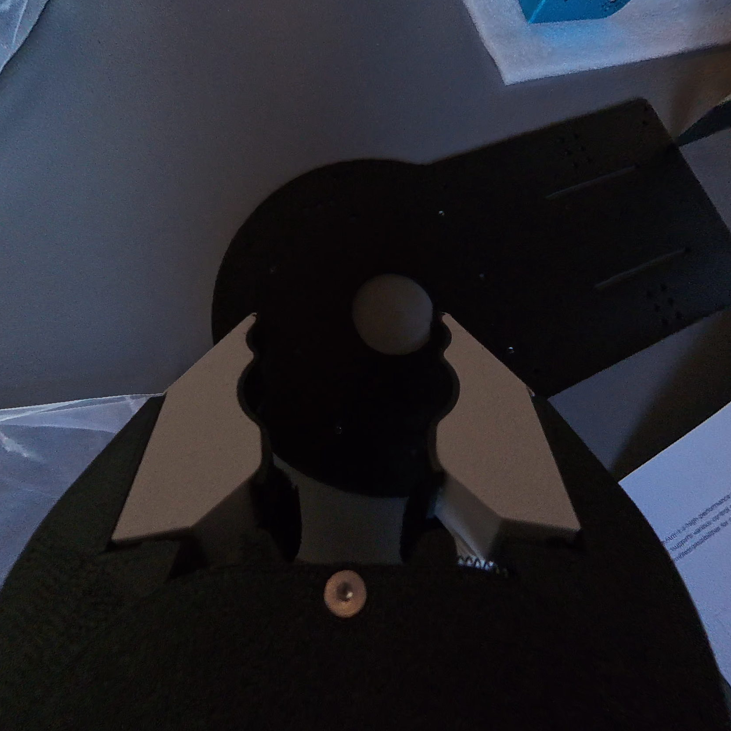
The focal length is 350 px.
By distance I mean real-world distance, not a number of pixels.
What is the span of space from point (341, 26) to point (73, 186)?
16.4 cm

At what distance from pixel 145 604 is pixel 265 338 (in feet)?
0.372

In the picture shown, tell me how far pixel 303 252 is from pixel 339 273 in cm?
2.0

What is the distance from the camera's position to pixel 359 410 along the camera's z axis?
0.511 ft

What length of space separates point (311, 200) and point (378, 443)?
0.119 meters

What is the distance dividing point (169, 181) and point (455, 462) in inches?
6.79

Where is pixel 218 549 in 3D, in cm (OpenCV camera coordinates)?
(-2.7, 3.4, 6.6)

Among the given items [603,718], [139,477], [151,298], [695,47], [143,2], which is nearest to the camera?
[603,718]

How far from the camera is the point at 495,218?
0.183m

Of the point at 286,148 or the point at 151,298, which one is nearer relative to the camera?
the point at 151,298

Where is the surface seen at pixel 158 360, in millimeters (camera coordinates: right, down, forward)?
(-87, -3, 144)

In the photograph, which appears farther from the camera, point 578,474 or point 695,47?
point 695,47

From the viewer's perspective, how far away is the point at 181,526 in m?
0.062

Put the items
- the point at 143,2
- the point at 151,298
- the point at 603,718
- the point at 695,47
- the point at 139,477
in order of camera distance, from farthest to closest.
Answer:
the point at 695,47 → the point at 143,2 → the point at 151,298 → the point at 139,477 → the point at 603,718

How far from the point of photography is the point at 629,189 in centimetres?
20.2

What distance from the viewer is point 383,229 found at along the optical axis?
17.1 cm

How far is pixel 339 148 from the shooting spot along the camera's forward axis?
0.175 meters

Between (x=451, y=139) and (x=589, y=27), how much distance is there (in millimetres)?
130

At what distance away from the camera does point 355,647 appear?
4.7 centimetres

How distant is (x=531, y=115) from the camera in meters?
0.199

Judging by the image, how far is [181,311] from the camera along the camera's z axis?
0.149 metres

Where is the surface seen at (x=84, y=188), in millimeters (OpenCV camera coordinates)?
(-126, -79, 149)

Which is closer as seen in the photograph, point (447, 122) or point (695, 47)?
point (447, 122)
